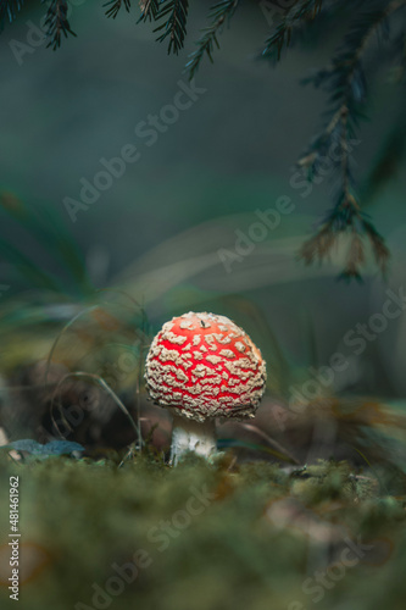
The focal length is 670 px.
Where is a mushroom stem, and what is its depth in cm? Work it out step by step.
Position in the image: (192, 437)
Edges: (172, 442), (215, 432)
Apparent size = sqrt((215 - 172)^2 + (442 - 432)^2) = 44 px
Real size: about 2.0 cm
Distance = focal length * real size / apparent size = 670 * 2.0 / 44 = 30.5 cm
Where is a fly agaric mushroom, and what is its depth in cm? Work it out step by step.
Position in the image: (204, 377)
Edges: (196, 453), (210, 314)
Apparent size = sqrt((210 - 196)^2 + (453 - 314)^2) = 140 px
Real size: about 5.8 cm
Distance = focal length * real size / apparent size = 670 * 5.8 / 140 = 27.8 cm
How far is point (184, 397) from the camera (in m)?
0.28
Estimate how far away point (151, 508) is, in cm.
16.7
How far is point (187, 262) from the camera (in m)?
0.43
